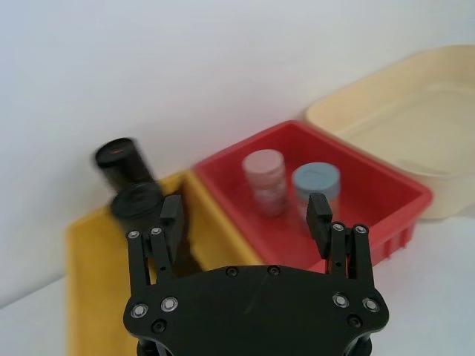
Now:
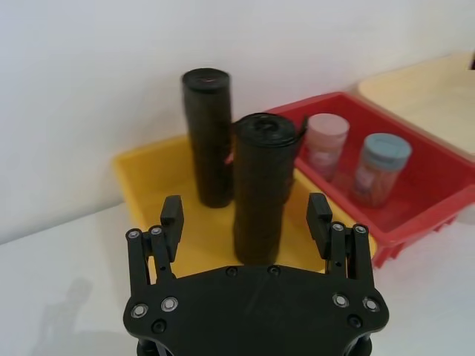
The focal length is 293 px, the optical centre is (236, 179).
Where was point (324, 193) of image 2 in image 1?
[245, 237]
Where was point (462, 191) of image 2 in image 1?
[391, 215]
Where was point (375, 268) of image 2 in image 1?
hidden
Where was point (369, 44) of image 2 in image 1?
[308, 69]
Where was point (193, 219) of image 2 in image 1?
hidden
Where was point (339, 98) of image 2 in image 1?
[289, 127]
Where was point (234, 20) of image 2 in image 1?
[145, 88]
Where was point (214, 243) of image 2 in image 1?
hidden
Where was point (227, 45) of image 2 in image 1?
[146, 110]
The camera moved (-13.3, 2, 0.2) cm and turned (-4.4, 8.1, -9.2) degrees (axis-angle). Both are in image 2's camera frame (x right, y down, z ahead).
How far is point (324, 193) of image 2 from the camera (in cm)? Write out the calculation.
Match in image 1: (245, 237)
Lens distortion: small
Corrected for the turn = (245, 237) rotated by (4.4, -8.1, 9.2) degrees = (196, 212)
Disparity in x = 196 - 324 = -128 px
Pixels from centre = 196 - 236 = -40 px
Depth = (focal length * move right - pixels from centre * move ahead) / disparity = (293 * (-13.3) - (-40) * 0.2) / (-128) = (-3896.9 - (-8)) / (-128) = -3888.9 / (-128) = 30.4 cm
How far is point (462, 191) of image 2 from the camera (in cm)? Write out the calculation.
Match in image 1: (391, 215)
Lens distortion: small
Corrected for the turn = (391, 215) rotated by (4.4, -8.1, 9.2) degrees = (335, 210)
Disparity in x = 335 - 462 = -127 px
Pixels from centre = 335 - 236 = 99 px
Depth = (focal length * move right - pixels from centre * move ahead) / disparity = (293 * (-13.3) - 99 * 0.2) / (-127) = (-3896.9 - 19.8) / (-127) = -3916.7 / (-127) = 30.8 cm
